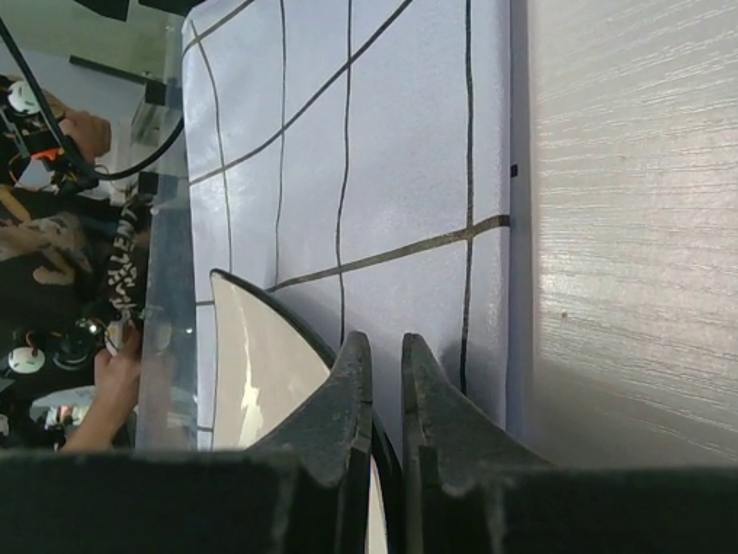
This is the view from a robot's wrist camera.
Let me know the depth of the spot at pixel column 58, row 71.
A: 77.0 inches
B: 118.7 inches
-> A
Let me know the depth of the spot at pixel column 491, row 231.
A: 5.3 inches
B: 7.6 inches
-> A
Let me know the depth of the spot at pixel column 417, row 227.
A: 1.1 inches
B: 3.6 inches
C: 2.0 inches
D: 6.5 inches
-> D
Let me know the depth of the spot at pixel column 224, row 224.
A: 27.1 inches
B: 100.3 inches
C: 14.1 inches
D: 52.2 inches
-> C
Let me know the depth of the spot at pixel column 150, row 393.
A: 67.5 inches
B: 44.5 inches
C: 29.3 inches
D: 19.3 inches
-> C
